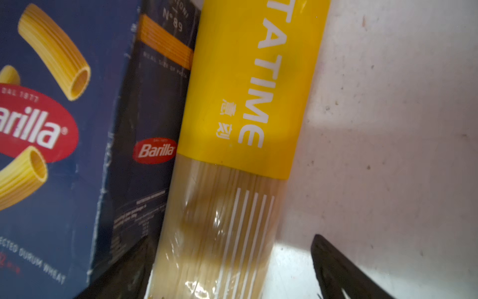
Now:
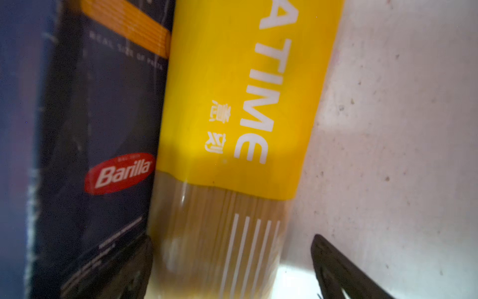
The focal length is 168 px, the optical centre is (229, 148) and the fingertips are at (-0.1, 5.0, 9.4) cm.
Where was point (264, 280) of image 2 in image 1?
[261, 246]
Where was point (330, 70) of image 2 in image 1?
[317, 78]
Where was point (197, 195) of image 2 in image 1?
[208, 171]
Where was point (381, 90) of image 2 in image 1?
[360, 93]
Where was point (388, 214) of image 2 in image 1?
[370, 198]
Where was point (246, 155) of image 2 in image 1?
[247, 141]
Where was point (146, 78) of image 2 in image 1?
[175, 84]
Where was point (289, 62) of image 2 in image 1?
[280, 71]
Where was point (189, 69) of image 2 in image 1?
[206, 77]
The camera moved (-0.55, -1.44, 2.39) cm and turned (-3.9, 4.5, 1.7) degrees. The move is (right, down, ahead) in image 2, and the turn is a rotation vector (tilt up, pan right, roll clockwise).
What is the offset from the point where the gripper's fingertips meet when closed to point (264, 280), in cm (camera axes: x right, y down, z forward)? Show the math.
In image 1: (261, 246)
Lens distortion: small
With the camera's turn undone = (261, 246) rotated by (3.9, -4.5, -1.7) degrees = (249, 229)
Disparity in y = 229 - 280 = -51 px
Pixels from centre = 229 - 148 = 81 px
Depth = (focal length * move down - pixels from centre * move ahead) / disparity = (168 * (-1.44) - 81 * 2.39) / (-51) = (-241.92 - 193.59) / (-51) = -435.51 / (-51) = 8.5 cm
Right of the camera ≈ 1.8 cm
Down from the camera ≈ 6.3 cm
Offset = (right, down, depth) - fingertips = (1.8, 6.3, 8.5) - (-0.1, 5.0, 9.4) = (1.9, 1.3, -0.9) cm
Would the fingertips close on that exact spot? yes
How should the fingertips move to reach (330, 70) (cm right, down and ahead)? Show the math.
In image 1: (317, 78)
Lens distortion: small
With the camera's turn undone = (317, 78) rotated by (3.9, -4.5, -1.7) degrees = (301, 65)
Disparity in x = 301 - 330 = -29 px
Pixels from centre = 301 - 229 = 72 px
Depth = (focal length * move right - pixels from centre * move ahead) / disparity = (168 * (-0.55) - 72 * 2.39) / (-29) = (-92.4 - 172.08) / (-29) = -264.48 / (-29) = 9.1 cm
Right of the camera ≈ 5.5 cm
Down from the camera ≈ -4.0 cm
Offset = (right, down, depth) - fingertips = (5.5, -4.0, 9.1) - (-0.1, 5.0, 9.4) = (5.6, -9.0, -0.3) cm
Would the fingertips close on that exact spot? no
